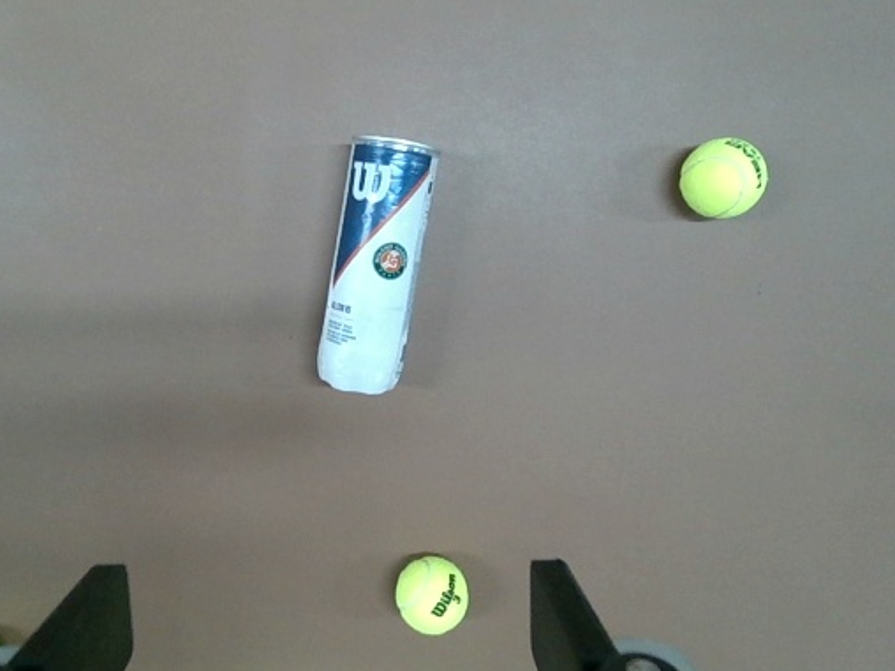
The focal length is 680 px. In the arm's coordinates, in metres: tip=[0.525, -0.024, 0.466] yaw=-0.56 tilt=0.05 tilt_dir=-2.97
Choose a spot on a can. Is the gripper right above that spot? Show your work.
Can: pixel (390, 187)
Going straight down, the gripper lands at: (375, 323)
Gap right in the picture ≈ 0.014 m
Gap up in the picture ≈ 0.110 m
Picture right, in the arm's axes = (cos(yaw), sin(yaw)) = (cos(-0.56), sin(-0.56)) = (0.847, -0.531)
Picture up, in the arm's axes = (-sin(yaw), cos(yaw)) = (0.531, 0.847)
Move = gap right × picture right + gap up × picture up = 0.014 × (0.847, -0.531) + 0.110 × (0.531, 0.847) = (0.070, 0.086) m
Target = tip + move = (0.525, -0.024) + (0.070, 0.086) = (0.595, 0.062) m
Length of the move = √(0.070² + 0.086²) = 0.111 m
Lined up (within 0.02 m)? 0.111 ≥ 0.02, so no
